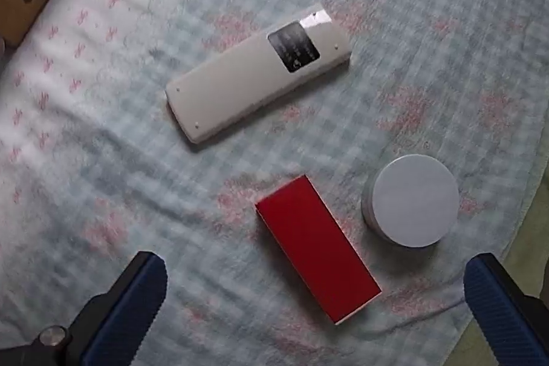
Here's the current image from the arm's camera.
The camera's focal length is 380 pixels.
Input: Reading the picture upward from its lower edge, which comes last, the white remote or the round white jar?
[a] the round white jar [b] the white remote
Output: [b]
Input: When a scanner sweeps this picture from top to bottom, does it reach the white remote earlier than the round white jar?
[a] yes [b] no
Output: [a]
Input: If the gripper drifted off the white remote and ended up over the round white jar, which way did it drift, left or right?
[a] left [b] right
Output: [b]
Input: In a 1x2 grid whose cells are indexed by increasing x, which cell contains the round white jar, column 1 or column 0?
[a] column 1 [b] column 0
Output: [a]
